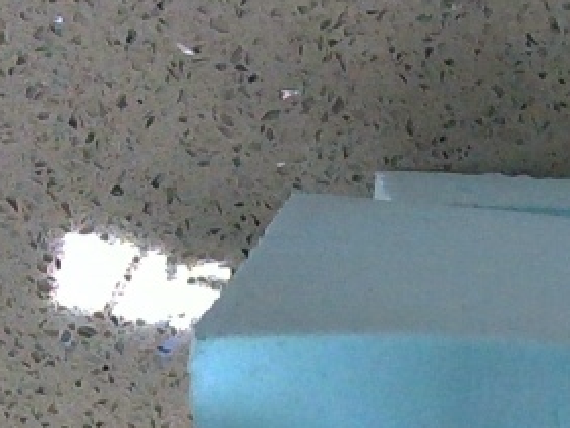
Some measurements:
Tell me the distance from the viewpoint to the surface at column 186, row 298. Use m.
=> roughly 0.196m
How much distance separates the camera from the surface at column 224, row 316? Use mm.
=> roughly 69mm
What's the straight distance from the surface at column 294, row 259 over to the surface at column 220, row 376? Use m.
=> roughly 0.020m
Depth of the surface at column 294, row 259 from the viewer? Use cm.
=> roughly 8.3cm
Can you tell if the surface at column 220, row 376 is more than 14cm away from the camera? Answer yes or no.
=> no
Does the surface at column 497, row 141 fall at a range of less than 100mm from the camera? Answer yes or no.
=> no
